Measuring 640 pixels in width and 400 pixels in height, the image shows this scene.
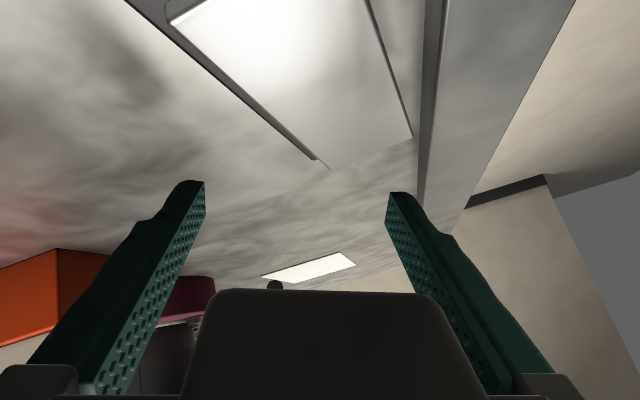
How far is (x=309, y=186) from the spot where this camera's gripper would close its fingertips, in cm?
11.5

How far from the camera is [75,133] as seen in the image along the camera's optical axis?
157mm

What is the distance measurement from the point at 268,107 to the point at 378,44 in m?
0.045

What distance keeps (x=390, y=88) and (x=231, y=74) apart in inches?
2.53

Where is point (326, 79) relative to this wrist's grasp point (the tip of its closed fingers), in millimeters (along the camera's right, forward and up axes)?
(12, -35, 44)

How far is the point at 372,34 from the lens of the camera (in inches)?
4.66

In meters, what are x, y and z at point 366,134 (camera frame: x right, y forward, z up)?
(0.023, 0.182, 0.032)

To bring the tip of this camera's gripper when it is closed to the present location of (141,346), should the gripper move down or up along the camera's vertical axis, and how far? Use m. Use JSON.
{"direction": "down", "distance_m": 0.035}

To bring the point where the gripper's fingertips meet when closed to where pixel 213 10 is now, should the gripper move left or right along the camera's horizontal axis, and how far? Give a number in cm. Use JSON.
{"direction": "left", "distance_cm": 1.7}

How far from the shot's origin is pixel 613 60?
6.759ft

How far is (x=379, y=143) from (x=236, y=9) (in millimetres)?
113

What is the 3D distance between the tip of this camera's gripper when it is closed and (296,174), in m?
0.089

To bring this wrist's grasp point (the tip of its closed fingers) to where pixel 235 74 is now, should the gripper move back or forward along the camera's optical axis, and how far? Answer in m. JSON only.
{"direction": "back", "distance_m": 0.049}

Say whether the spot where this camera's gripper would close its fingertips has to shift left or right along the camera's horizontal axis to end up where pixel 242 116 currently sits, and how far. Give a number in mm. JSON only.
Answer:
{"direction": "left", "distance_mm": 27}

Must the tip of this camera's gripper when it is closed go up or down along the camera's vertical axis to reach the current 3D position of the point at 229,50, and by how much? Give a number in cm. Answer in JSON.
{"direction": "up", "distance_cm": 4.5}

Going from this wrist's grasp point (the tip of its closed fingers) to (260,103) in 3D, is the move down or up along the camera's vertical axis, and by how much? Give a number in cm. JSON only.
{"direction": "up", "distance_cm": 3.7}

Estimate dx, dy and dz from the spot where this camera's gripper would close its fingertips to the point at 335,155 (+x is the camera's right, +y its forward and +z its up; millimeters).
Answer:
(18, 27, 25)

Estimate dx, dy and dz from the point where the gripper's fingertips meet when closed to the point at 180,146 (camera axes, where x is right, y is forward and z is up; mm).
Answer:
(-60, 18, 28)

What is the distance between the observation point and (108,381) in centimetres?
7.8

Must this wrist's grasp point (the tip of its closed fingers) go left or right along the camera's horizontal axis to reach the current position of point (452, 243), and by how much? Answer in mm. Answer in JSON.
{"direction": "right", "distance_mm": 56}
